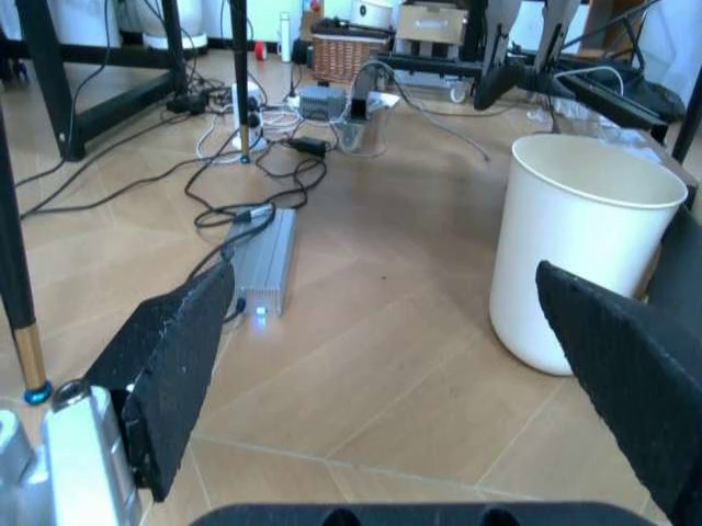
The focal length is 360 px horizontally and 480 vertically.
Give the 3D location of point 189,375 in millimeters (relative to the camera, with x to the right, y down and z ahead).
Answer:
(-40, 21, 89)

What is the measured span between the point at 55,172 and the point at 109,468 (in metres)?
1.343

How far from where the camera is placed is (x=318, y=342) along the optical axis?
630mm

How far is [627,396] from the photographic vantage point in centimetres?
8.4

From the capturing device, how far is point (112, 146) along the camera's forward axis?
1222 millimetres

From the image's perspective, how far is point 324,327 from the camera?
65.7 centimetres

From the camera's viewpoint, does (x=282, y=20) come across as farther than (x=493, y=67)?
Yes

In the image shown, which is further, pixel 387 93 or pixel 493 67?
pixel 387 93

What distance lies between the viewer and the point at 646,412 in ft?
0.261

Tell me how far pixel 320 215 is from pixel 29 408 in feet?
2.121

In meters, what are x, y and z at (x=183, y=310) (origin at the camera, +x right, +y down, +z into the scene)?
(-0.040, 0.008, 0.087)

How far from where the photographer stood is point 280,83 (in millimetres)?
2008

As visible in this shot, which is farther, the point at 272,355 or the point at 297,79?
the point at 297,79

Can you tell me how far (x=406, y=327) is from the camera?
26.23 inches

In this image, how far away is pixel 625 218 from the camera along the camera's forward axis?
44.0cm

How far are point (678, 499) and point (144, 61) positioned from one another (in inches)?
82.18

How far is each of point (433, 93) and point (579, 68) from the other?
28.80 inches

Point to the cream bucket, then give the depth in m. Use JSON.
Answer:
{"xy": [580, 242], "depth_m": 0.471}
